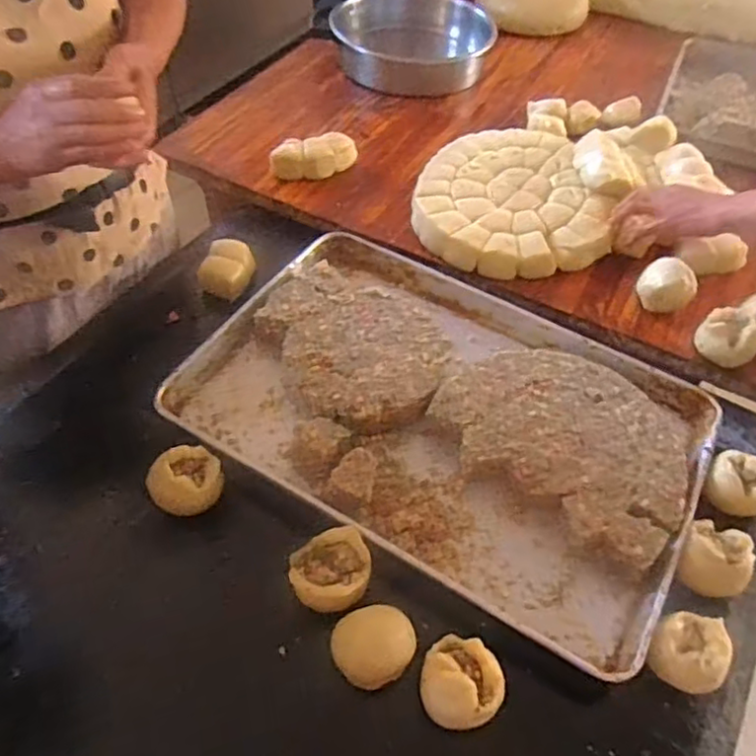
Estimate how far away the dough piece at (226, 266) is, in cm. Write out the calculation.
Edge pixels: (239, 240), (214, 296)
Actual size: about 9.1 cm
Apparent size = sqrt((239 - 214)^2 + (296 - 240)^2) = 61 px
Focal length: about 650 px
Depth = focal length * actual size / apparent size = 650 * 9.1 / 61 = 97.0 cm
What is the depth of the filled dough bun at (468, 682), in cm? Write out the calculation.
Edge pixels: (454, 634), (454, 731)
Actual size: about 9.1 cm
Apparent size = 731 - 634 = 97 px
Depth = focal length * actual size / apparent size = 650 * 9.1 / 97 = 61.0 cm
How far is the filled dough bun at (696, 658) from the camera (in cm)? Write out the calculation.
Edge pixels: (648, 653), (733, 653)
Actual size: about 8.4 cm
Apparent size = 733 - 648 = 85 px
Depth = focal length * actual size / apparent size = 650 * 8.4 / 85 = 64.2 cm
